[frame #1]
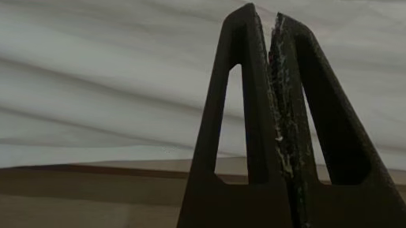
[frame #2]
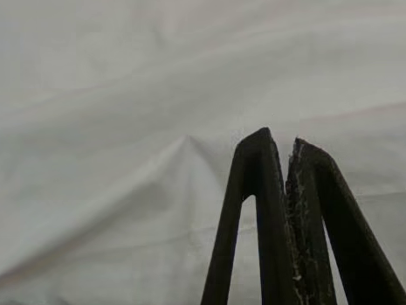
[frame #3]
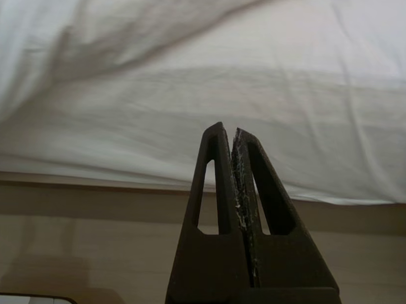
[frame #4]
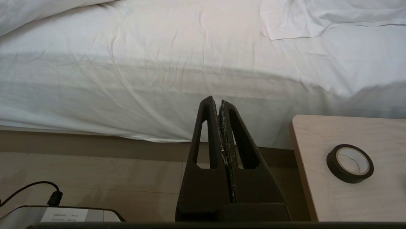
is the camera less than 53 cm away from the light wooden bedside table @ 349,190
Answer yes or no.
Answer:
Yes
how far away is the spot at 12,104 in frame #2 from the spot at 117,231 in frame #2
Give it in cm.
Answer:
Somewhere around 9.3 cm.
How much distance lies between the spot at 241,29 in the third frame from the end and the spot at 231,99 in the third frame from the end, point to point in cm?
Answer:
Around 4.5 cm, point to point.
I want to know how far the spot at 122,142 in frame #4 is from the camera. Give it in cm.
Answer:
Its depth is about 88.8 cm.
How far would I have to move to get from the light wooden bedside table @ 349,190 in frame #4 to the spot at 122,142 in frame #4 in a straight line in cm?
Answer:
It's about 82.1 cm.
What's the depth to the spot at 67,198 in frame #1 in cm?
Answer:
It's about 85.4 cm away.
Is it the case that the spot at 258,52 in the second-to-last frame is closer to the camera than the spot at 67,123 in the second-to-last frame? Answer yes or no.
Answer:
Yes
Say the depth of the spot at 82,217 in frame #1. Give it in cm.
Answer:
83.5 cm, roughly.
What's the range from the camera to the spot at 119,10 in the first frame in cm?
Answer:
Somewhere near 35.7 cm.
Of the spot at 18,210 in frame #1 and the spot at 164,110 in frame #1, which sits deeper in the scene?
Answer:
The spot at 18,210 in frame #1 is more distant.
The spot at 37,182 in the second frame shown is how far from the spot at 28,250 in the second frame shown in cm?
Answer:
The distance is about 3.5 cm.
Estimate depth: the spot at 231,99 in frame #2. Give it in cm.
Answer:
Depth: 30.1 cm.
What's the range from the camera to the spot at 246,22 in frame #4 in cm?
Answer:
Looks like 41.0 cm.
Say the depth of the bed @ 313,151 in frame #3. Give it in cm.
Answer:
Estimated at 42.9 cm.
